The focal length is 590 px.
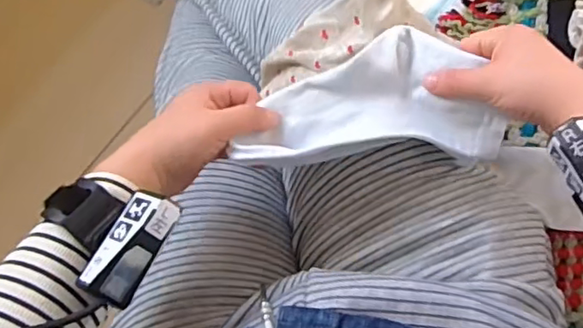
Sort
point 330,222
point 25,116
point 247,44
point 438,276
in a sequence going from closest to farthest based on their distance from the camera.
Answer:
point 438,276 → point 330,222 → point 247,44 → point 25,116

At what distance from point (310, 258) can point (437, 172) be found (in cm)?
12.8

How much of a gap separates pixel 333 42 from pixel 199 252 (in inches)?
8.06

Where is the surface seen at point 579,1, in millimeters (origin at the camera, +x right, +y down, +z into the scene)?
(245, -139, 490)

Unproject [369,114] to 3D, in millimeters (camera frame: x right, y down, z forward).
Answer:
(59, -38, 447)

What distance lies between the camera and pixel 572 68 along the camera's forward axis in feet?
1.262

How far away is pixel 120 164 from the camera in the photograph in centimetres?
40.6

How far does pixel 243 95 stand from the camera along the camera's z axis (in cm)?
45.6

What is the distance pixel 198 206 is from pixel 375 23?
212 mm

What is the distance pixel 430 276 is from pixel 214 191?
0.641ft

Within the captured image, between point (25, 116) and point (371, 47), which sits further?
point (25, 116)

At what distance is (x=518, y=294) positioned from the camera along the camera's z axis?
0.431 m

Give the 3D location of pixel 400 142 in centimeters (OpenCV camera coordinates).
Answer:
(8.6, -1.7, 46.3)

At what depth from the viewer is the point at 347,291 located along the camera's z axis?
0.387 meters

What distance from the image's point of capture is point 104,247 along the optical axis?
361 millimetres

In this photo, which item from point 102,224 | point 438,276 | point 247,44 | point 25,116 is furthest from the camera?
point 25,116

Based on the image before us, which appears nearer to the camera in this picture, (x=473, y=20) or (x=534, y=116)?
(x=534, y=116)

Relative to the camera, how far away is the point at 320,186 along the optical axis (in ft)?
1.614

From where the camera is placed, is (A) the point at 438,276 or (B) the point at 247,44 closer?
(A) the point at 438,276

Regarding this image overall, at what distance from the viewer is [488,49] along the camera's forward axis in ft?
1.385

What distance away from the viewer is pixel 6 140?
109.1cm

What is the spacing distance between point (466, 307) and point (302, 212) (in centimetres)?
17.1
